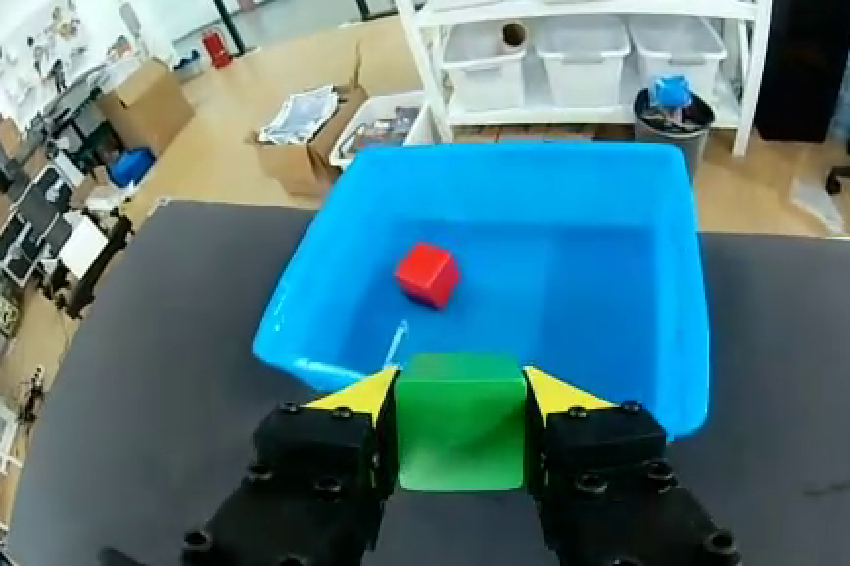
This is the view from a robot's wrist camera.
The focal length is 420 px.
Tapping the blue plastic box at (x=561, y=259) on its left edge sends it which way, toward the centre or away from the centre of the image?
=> Away from the centre
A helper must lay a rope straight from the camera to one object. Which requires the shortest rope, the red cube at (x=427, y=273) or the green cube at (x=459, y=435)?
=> The green cube
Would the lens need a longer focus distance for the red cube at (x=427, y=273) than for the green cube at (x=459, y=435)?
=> Yes
